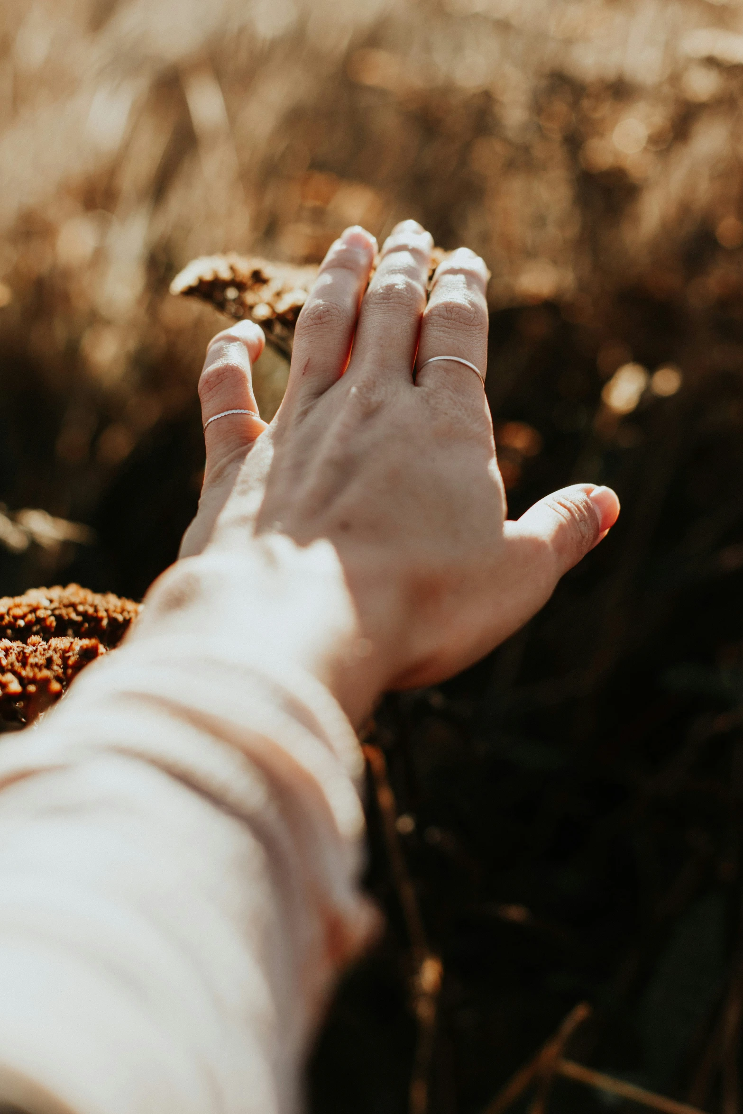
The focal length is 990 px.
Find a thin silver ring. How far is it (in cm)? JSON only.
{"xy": [454, 361], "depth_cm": 30.3}
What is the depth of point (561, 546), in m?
0.286
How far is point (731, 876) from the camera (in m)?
0.439
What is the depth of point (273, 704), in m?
0.196
